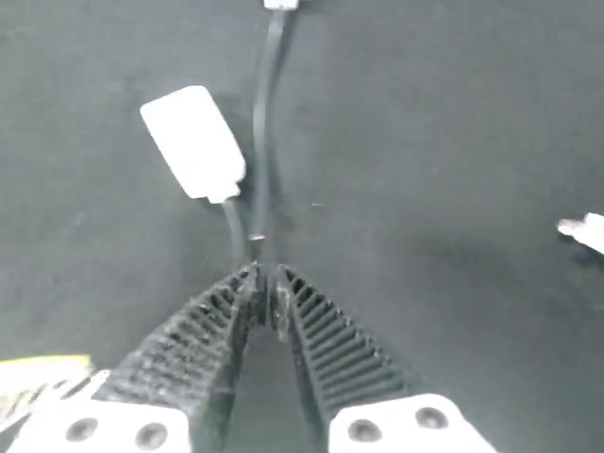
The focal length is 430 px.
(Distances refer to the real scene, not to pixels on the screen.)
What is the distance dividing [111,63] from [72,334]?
0.476 feet

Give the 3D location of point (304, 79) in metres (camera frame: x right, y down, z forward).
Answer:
(0.004, -0.074, 0.225)

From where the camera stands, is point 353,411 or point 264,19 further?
point 264,19

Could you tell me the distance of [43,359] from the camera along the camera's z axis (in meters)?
0.220

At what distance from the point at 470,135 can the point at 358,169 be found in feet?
0.192

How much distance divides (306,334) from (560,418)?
16.9cm

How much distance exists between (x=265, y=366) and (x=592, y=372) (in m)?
0.155

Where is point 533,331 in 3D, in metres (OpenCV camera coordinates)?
(0.113, 0.053, 0.205)

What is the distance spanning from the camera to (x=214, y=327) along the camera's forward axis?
0.100 meters

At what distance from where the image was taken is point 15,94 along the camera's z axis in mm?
236

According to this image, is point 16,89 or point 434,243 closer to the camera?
point 434,243

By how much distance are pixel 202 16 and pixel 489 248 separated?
19.2cm

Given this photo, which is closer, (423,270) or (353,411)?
(353,411)

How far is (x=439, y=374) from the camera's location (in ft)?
0.675

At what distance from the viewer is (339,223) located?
0.216 meters

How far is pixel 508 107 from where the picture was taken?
216 millimetres

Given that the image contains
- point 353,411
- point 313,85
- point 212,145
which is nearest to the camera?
point 353,411

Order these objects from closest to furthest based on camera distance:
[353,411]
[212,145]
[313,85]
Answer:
[353,411] → [212,145] → [313,85]

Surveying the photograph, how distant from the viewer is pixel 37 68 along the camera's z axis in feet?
0.778

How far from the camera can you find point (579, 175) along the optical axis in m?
0.211

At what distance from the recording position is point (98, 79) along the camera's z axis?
234 mm

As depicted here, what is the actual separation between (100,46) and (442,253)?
212mm

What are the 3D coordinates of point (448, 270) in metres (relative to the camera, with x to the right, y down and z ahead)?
(0.074, 0.025, 0.210)
